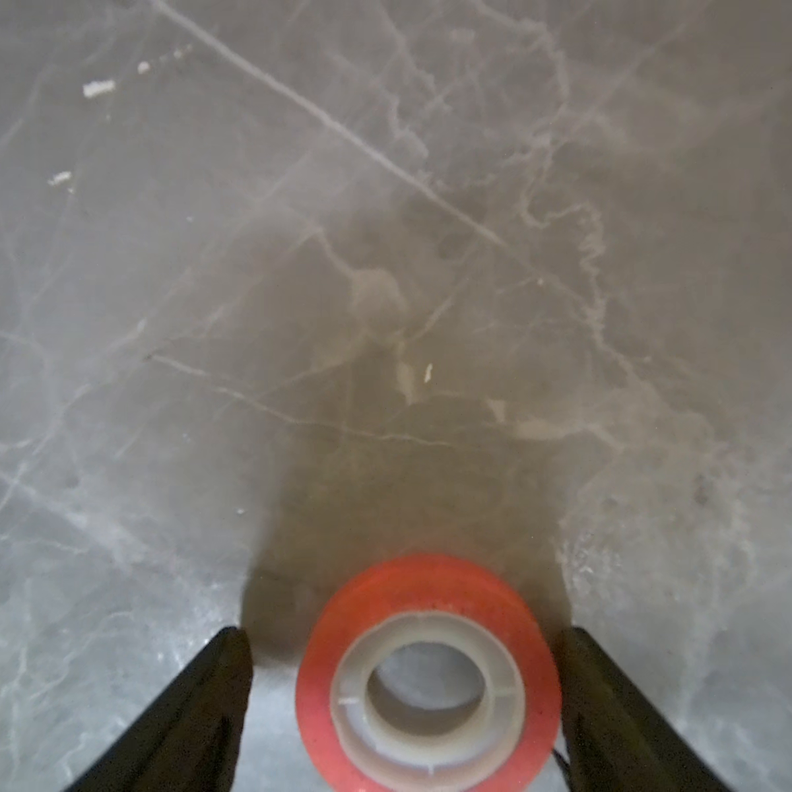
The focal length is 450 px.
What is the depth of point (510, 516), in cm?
9.1
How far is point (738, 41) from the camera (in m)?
0.08
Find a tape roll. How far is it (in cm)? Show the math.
Pixel: (422, 598)
Opposite edges: (298, 673), (556, 673)
Apparent size = 556 - 298 = 258 px
Actual size ~ 4.9 cm
Distance = focal length * actual size / apparent size = 450 * 4.9 / 258 = 8.5 cm
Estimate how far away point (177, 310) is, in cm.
8.8
